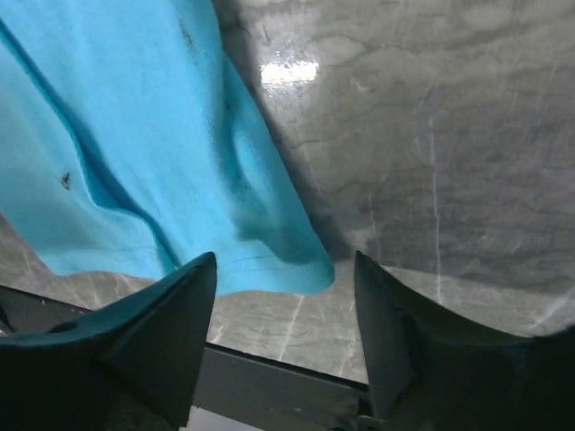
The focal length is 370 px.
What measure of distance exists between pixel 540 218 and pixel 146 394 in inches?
4.78

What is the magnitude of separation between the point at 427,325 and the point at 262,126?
8.3 centimetres

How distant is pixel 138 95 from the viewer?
0.14 m

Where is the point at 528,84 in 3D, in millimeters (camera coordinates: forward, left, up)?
(92, -62, 34)

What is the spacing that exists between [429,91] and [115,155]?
0.14 meters

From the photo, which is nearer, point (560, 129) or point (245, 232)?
point (560, 129)

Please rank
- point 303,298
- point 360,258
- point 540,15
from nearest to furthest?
point 540,15 → point 360,258 → point 303,298

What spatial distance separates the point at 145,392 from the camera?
0.08 metres

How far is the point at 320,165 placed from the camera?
0.13 m

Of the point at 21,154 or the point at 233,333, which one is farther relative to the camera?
the point at 233,333

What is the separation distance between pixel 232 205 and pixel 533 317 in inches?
4.88

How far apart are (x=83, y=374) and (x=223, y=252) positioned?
4.50 inches

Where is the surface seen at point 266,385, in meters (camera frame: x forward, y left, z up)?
(0.268, 0.015, -0.125)

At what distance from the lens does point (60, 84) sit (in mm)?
151

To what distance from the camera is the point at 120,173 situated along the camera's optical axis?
6.76 inches

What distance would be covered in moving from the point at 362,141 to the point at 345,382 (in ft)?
0.54

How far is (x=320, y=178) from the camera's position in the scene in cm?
13.6

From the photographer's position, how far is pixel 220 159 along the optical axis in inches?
5.10

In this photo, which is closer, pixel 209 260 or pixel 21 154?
pixel 209 260

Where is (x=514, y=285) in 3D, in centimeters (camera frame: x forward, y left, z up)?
(13.2, -8.4, -2.6)

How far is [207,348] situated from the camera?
27.2 centimetres

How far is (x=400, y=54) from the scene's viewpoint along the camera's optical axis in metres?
0.10

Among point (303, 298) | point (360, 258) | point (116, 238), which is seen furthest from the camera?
point (116, 238)
